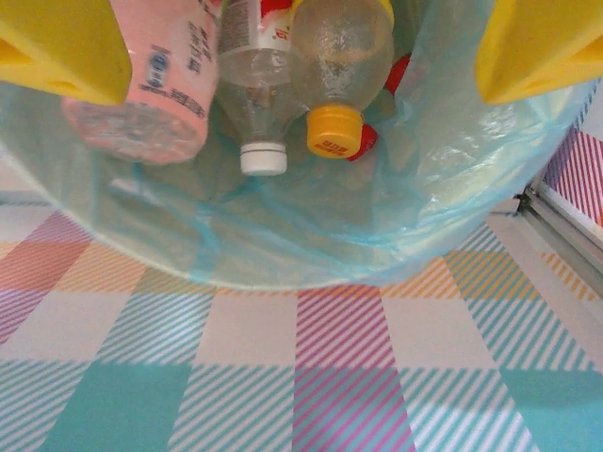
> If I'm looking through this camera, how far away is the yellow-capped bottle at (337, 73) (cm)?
19.9
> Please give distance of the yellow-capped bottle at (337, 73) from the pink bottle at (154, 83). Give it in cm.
9.7
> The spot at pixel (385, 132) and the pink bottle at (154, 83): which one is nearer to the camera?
pink bottle at (154, 83)
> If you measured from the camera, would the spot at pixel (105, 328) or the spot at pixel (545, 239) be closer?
spot at pixel (105, 328)
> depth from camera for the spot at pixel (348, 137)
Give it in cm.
20.5
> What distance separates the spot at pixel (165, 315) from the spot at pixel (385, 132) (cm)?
26.9
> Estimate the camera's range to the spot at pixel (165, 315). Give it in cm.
36.3
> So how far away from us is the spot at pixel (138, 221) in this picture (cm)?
19.9
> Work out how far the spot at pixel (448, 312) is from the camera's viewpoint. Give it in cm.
37.3
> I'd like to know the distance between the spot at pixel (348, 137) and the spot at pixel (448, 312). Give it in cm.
24.9
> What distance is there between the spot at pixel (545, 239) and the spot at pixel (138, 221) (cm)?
49.8
